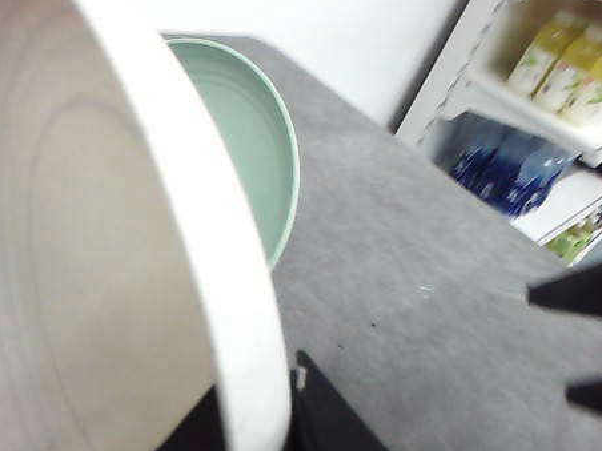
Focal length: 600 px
The distance between the lens and pixel 1,402 is 21.2 cm.
The distance between the lens and pixel 302,326 is 50.5 cm.
The distance between the lens and pixel 354,182 is 76.0 cm.
